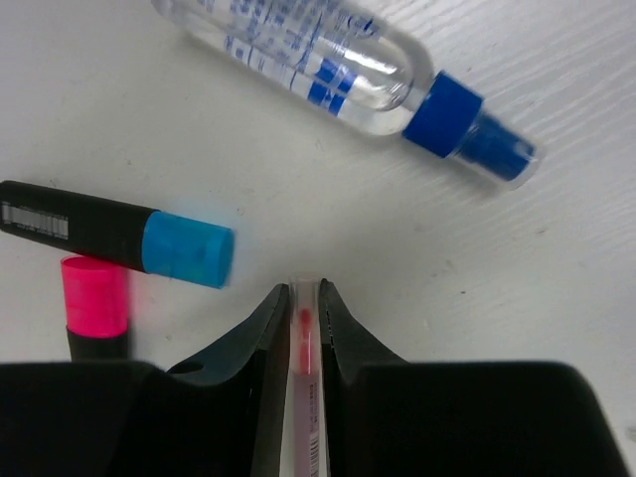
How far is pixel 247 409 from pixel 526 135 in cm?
12.8

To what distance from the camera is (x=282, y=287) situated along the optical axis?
13.7cm

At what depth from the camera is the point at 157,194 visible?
163 millimetres

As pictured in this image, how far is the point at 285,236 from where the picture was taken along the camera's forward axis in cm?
16.0

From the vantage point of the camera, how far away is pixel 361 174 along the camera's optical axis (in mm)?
148

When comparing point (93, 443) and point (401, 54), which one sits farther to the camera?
point (401, 54)

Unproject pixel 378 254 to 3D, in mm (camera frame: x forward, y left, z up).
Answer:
(156, -23, -5)

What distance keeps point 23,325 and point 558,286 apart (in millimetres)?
244

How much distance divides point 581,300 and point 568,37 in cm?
9.3

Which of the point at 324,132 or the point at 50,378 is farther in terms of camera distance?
the point at 324,132

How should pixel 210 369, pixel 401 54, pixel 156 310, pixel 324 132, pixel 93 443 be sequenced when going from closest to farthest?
pixel 93 443, pixel 210 369, pixel 401 54, pixel 324 132, pixel 156 310

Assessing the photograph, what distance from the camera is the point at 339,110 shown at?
127mm

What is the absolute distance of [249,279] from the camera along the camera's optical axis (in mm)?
167

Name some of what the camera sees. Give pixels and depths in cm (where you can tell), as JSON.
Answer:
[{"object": "clear blue-capped tube", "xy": [333, 68]}, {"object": "pink-capped marker", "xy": [94, 303], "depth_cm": 16.5}, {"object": "blue-capped marker", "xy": [124, 237], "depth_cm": 15.3}, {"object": "thin pink pen", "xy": [302, 383], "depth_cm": 16.4}]

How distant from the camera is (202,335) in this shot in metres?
0.18

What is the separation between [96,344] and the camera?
170 mm

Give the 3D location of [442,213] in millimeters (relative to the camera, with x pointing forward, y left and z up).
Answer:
(147, -46, 11)

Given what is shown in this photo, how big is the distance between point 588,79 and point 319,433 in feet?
0.56
